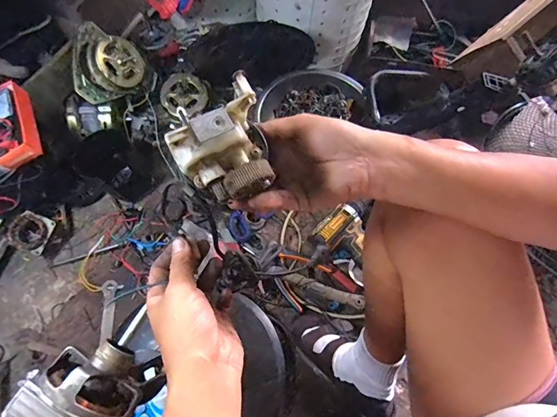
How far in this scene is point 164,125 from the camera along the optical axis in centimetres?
89.2

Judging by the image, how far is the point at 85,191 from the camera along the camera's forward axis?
84.8 cm

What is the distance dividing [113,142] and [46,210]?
0.671ft

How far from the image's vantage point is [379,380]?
56.3 cm

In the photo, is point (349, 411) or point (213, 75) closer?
point (349, 411)

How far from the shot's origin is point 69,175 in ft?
2.728

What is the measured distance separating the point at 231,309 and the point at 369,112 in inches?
21.12

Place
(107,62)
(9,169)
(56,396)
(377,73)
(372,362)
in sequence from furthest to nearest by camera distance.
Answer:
1. (377,73)
2. (107,62)
3. (9,169)
4. (372,362)
5. (56,396)

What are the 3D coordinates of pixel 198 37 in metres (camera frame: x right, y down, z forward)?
(-0.194, -0.418, 0.903)

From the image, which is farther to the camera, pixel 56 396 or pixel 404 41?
pixel 404 41

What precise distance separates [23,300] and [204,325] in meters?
0.668

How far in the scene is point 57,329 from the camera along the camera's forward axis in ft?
2.360

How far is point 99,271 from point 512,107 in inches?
40.80

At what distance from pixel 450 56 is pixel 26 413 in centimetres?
105.0

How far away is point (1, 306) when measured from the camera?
747mm

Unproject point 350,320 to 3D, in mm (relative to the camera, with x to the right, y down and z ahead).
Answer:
(142, 220, 724)

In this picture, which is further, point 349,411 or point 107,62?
point 107,62

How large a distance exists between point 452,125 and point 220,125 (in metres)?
0.889

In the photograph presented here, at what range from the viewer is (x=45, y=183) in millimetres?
803

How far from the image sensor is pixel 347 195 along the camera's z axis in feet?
1.008

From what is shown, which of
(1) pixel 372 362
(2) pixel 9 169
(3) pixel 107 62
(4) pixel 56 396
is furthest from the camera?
(3) pixel 107 62

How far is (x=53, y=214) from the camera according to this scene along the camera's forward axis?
0.806 metres

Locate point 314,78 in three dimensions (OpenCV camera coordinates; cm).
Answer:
(9.1, -32.8, 92.1)
